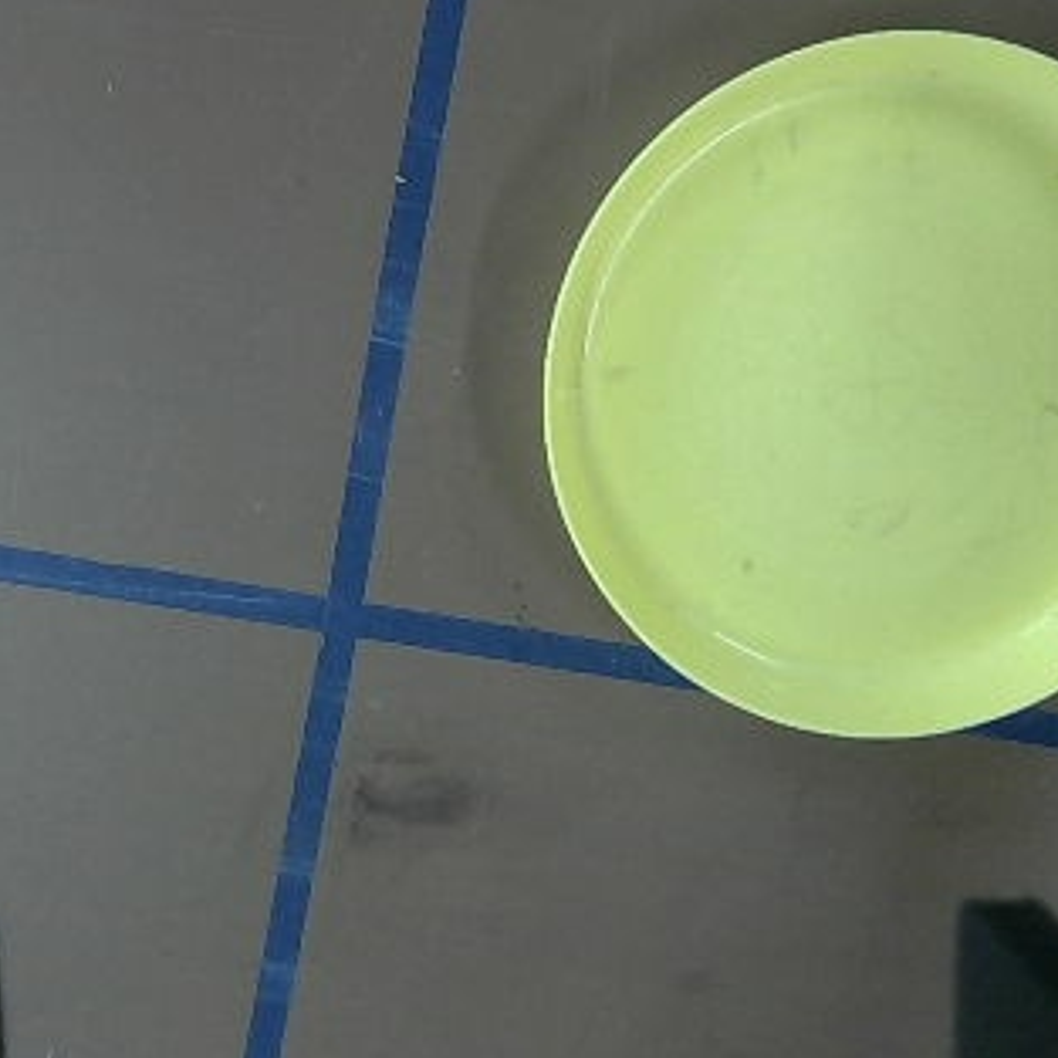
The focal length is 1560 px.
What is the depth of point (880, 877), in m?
0.435
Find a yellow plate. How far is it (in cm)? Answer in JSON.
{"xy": [900, 353], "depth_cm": 41.2}
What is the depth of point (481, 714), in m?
0.427
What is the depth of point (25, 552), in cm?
41.9
